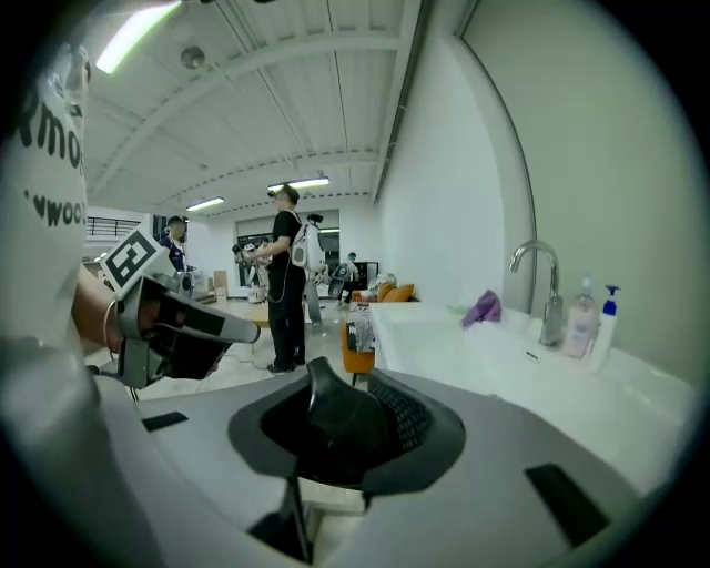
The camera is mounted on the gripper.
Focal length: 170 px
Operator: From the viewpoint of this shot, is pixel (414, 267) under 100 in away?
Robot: Yep.
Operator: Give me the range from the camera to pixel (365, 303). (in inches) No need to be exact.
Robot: Roughly 91 in from the viewpoint.
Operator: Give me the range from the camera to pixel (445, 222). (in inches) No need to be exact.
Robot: It's roughly 37 in from the lens.
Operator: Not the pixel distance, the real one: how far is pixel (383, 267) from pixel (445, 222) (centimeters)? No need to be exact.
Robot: Roughly 268 cm in a straight line.
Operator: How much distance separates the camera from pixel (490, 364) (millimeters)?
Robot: The camera is 307 mm from pixel (490, 364).
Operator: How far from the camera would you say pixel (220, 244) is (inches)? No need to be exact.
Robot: Close to 168 in.
